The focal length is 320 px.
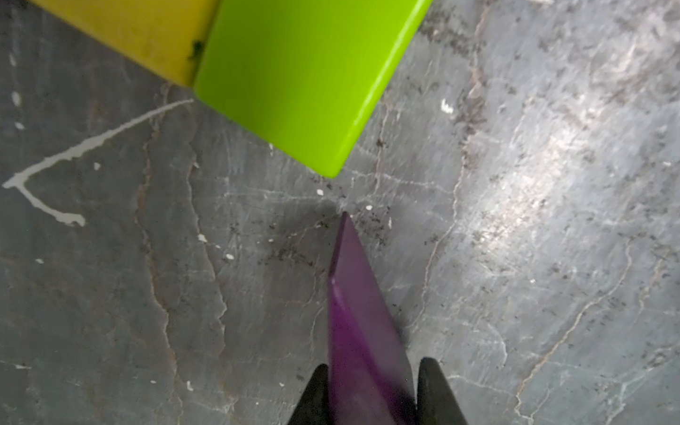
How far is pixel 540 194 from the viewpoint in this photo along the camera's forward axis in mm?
80

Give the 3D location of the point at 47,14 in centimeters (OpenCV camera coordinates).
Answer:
(-7.2, -4.6, 8.7)

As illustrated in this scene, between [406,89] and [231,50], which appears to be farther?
[406,89]

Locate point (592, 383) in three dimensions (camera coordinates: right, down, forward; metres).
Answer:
(0.086, 0.055, 0.100)

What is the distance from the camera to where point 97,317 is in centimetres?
12.3

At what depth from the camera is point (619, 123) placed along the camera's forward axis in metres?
0.071

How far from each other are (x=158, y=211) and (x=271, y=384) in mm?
70

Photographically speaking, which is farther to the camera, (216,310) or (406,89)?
(216,310)

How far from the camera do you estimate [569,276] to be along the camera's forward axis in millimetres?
87

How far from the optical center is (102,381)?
0.136 meters

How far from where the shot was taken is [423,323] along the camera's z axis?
0.102 meters

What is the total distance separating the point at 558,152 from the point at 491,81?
25 millimetres

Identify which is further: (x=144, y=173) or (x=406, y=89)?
(x=144, y=173)

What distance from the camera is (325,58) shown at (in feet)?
0.168

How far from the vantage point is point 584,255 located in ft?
0.277

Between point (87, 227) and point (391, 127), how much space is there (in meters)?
0.099

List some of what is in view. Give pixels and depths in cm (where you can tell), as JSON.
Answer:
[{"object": "held purple wedge", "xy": [360, 321]}, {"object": "green brick", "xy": [316, 45], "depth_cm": 5.1}]

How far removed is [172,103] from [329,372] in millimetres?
76
